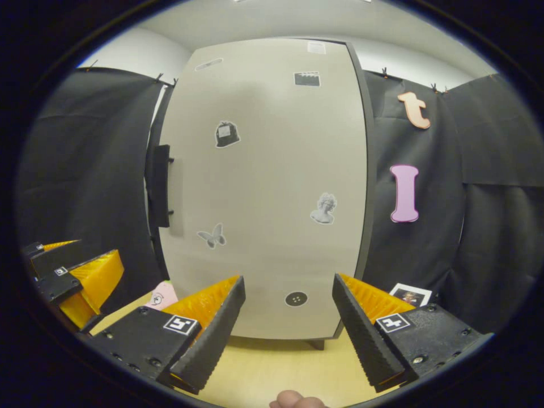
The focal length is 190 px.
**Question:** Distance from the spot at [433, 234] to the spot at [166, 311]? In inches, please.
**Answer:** ~42.2 inches

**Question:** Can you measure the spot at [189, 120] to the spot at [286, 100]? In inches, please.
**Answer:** ~5.3 inches

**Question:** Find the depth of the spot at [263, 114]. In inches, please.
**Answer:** ~8.0 inches

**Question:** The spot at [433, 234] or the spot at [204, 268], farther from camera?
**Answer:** The spot at [433, 234]

